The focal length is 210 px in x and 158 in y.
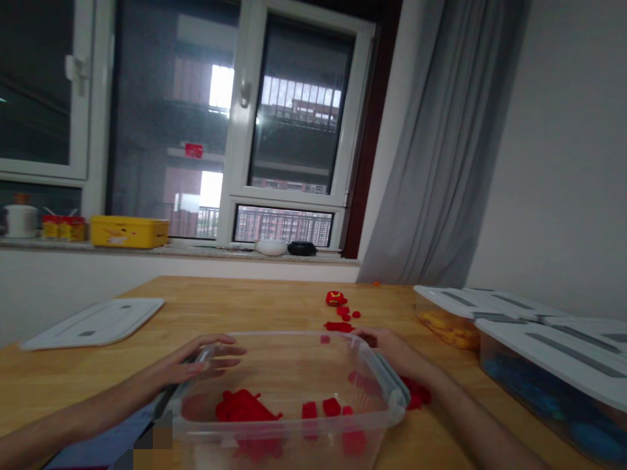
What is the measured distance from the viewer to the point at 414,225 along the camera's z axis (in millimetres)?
973

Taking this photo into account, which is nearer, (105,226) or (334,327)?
(334,327)

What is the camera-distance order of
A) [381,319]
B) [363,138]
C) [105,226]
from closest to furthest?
[381,319]
[105,226]
[363,138]

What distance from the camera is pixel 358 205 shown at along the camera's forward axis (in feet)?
3.29

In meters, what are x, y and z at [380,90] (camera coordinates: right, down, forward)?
(0.311, -0.892, 0.972)

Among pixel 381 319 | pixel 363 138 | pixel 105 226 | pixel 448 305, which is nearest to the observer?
pixel 448 305

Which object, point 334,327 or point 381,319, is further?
point 381,319

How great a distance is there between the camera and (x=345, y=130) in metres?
1.07

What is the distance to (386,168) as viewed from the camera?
945mm

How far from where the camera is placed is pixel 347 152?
1.07 meters

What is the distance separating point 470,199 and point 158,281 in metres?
1.39

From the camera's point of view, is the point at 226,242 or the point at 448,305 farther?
the point at 226,242

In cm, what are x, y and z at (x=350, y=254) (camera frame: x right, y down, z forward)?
(17.7, 12.4, 100.1)

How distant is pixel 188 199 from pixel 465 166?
877.3 centimetres

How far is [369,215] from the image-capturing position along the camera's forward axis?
0.99 meters

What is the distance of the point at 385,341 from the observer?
34.6cm

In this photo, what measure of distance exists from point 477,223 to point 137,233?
57.93 inches

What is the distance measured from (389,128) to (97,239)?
52.97 inches

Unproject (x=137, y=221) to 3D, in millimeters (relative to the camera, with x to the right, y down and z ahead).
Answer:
(-653, -68, 784)

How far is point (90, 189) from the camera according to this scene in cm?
87.8

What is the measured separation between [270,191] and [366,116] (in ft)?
2.20

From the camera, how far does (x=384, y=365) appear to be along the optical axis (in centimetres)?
28.5

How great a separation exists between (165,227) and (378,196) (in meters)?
0.97
